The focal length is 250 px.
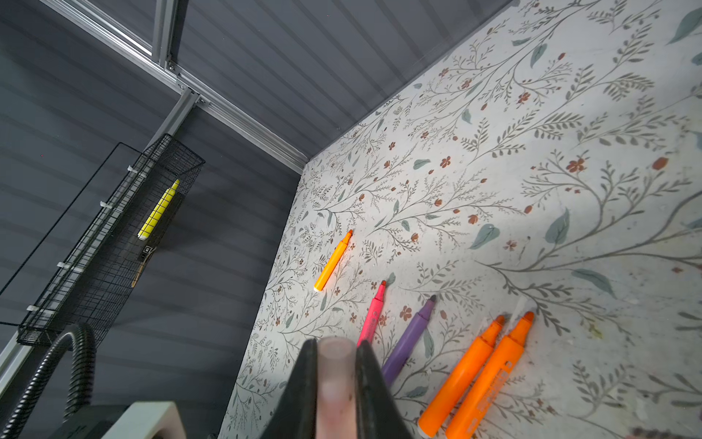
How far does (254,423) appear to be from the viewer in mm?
436

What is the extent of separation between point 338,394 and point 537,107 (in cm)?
34.2

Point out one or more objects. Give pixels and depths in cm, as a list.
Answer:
- lone orange pen (333, 260): 44.2 cm

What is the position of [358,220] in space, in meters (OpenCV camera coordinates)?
(0.036, 0.010, 0.455)

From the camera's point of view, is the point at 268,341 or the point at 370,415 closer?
the point at 370,415

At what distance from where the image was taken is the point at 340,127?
722 mm

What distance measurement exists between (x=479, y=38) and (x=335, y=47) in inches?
11.16

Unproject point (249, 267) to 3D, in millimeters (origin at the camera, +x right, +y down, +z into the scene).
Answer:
(-250, 141, 690)

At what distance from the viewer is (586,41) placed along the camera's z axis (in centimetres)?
26.3

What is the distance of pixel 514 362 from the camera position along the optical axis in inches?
7.66

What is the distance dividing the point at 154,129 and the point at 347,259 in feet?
1.929

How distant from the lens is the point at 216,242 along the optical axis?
0.655 metres

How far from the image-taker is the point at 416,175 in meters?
0.382

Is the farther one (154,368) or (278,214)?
(278,214)

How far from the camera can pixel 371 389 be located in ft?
0.211

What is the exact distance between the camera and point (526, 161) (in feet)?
0.851

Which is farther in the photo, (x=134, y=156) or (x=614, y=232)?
(x=134, y=156)

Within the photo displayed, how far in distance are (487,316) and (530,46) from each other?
323mm
